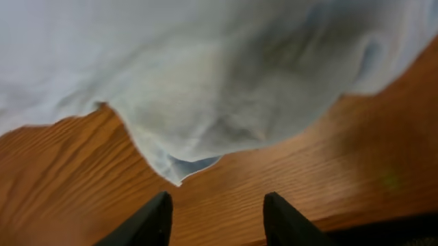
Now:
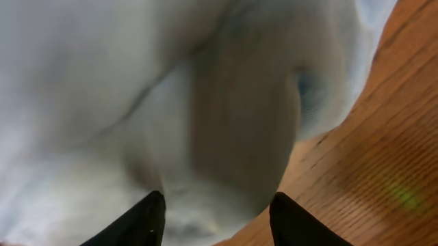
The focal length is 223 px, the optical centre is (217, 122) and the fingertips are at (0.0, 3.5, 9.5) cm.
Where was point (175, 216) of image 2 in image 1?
[236, 119]
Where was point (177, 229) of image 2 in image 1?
[234, 129]
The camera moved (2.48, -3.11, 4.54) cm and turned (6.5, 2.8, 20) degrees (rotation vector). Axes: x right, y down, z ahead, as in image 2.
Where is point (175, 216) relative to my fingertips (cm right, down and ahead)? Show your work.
Match in image 1: (236, 119)
Lens distortion: small
Without the rotation = (236, 119) rotated by (-6.5, -2.8, -20) degrees = (228, 139)
Shift in y = 139 - 216 = -77 px
Pixels from centre = 139 - 122 = 17 px
Depth = (focal length * move down - pixels from centre * move ahead) / shift = (223 * (-3.11) - 17 * 4.54) / (-77) = (-693.53 - 77.18) / (-77) = -770.71 / (-77) = 10.0 cm
Right of the camera = (x - centre x) * depth / focal length = (175 - 217) * 10.0 / 223 = -1.9 cm
Down from the camera = (y - centre y) * depth / focal length = (216 - 122) * 10.0 / 223 = 4.2 cm
From the fingertips = (right, down, depth) - fingertips = (-1.9, 4.2, 10.0) - (0.0, 3.5, 9.5) = (-1.9, 0.7, 0.5) cm
Between the fingers? yes
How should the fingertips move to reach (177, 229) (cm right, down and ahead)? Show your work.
Match in image 1: (234, 129)
Lens distortion: small
Without the rotation = (234, 129) rotated by (-6.5, -2.8, -20) degrees = (229, 150)
Shift in y = 150 - 229 = -79 px
Pixels from centre = 150 - 122 = 28 px
Depth = (focal length * move down - pixels from centre * move ahead) / shift = (223 * (-3.11) - 28 * 4.54) / (-79) = (-693.53 - 127.12) / (-79) = -820.65 / (-79) = 10.4 cm
Right of the camera = (x - centre x) * depth / focal length = (177 - 217) * 10.4 / 223 = -1.9 cm
Down from the camera = (y - centre y) * depth / focal length = (229 - 122) * 10.4 / 223 = 5.0 cm
From the fingertips = (right, down, depth) - fingertips = (-1.9, 5.0, 10.4) - (0.0, 3.5, 9.5) = (-1.9, 1.5, 0.9) cm
Between the fingers? no
